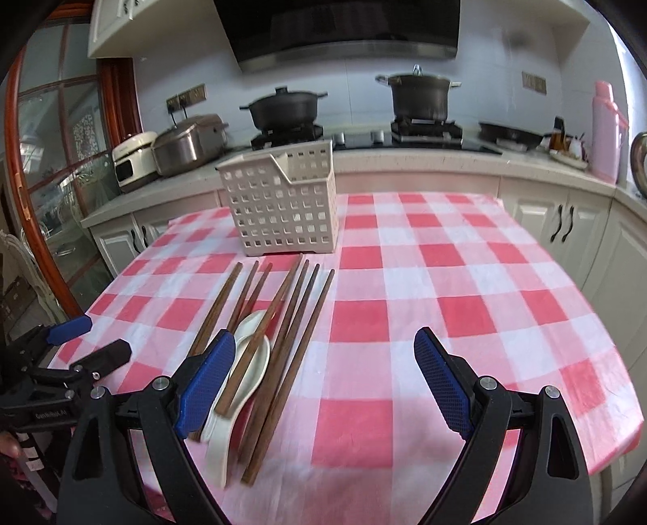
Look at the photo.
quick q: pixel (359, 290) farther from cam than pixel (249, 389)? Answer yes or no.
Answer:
yes
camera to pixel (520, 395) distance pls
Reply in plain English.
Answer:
The depth of pixel (520, 395) is 65 mm.
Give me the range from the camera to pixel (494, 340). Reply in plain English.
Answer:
Pixel (494, 340) has a depth from the camera of 190 mm.
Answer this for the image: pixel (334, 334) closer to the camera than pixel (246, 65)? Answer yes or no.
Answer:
yes
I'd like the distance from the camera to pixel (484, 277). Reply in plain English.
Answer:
Measured from the camera, pixel (484, 277) is 264 mm away.
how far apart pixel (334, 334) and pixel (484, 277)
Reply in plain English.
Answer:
Pixel (484, 277) lies at a distance from pixel (334, 334) of about 198 mm.
